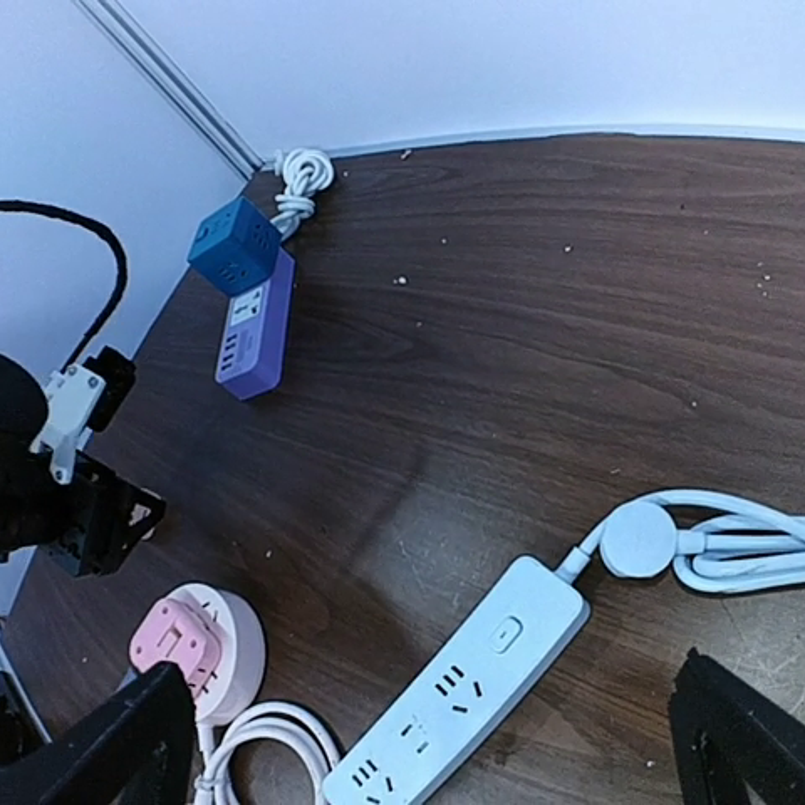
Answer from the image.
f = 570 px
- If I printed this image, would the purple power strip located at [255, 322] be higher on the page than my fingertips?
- Yes
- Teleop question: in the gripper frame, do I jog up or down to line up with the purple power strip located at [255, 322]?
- Down
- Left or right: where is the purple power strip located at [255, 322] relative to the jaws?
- Left
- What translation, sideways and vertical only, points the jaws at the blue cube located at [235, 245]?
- 16.5cm left, 2.3cm up
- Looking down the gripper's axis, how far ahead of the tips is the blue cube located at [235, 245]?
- Around 41.2cm
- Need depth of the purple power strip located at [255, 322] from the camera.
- Around 47.6cm
